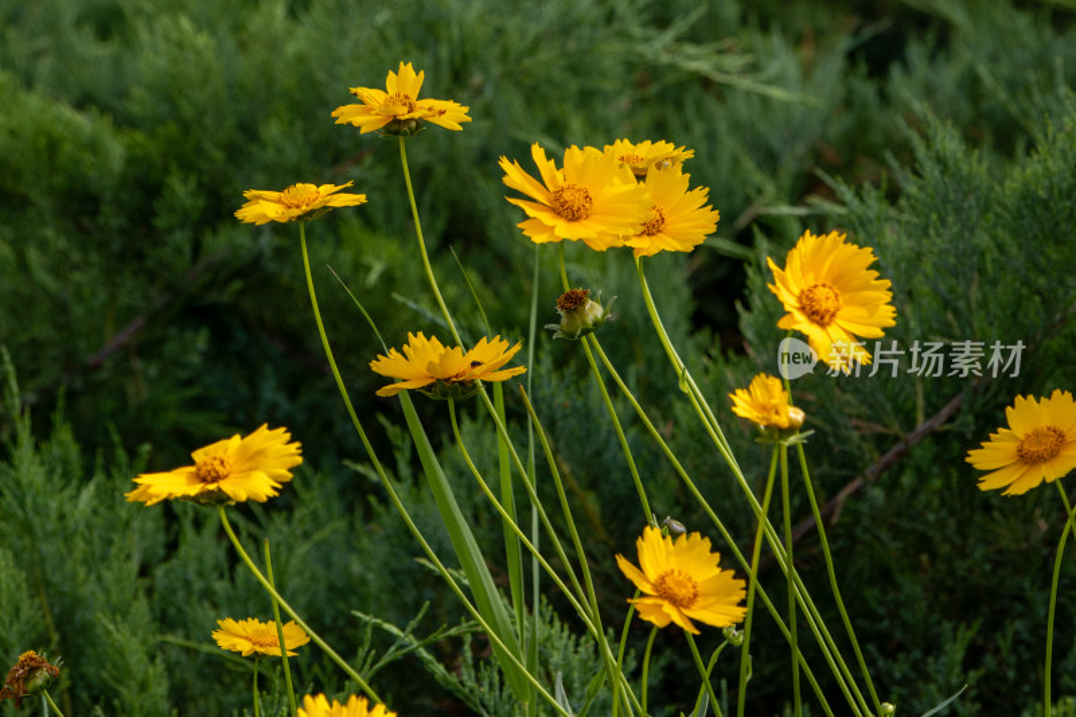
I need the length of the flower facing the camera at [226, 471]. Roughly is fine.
56 millimetres
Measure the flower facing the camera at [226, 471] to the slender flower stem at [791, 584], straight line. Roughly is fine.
176 millimetres
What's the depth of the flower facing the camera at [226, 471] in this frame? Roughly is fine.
528 millimetres
